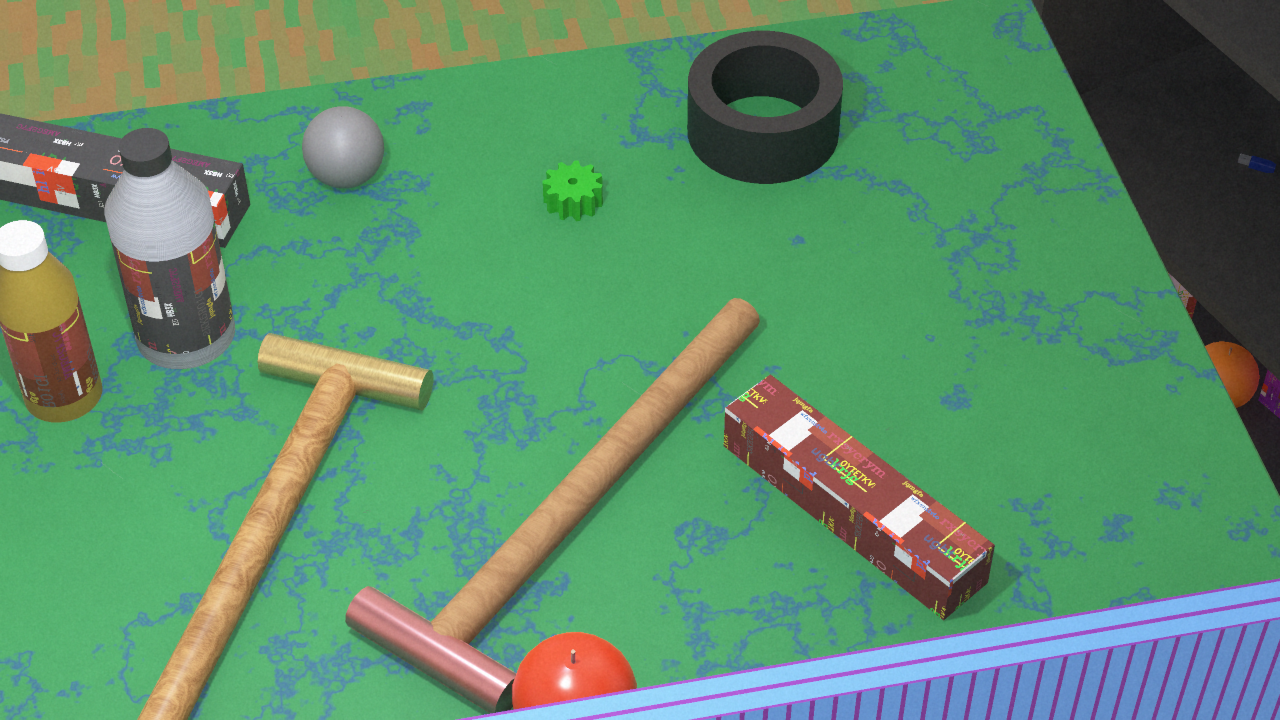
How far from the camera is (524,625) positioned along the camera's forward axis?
1.338 meters

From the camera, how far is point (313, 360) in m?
1.445

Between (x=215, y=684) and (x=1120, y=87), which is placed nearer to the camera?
(x=215, y=684)

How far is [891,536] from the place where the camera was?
4.372 ft

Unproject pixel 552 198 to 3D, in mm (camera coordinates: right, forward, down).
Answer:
(-60, 1559, -111)

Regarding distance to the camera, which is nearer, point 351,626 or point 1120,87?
point 351,626

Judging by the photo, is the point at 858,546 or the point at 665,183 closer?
the point at 858,546

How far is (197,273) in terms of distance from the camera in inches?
55.91

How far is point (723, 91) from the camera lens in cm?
163.1

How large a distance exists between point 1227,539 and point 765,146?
41.6 centimetres

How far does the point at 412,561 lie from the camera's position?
1.369 meters

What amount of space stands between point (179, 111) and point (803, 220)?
460 mm

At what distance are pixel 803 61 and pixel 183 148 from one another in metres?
0.445

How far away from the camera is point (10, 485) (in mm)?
1409

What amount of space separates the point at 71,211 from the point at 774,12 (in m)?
1.573

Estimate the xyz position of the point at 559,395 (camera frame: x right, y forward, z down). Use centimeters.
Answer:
(-5.2, 145.8, 2.3)

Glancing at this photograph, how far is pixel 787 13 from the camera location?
2.987 m
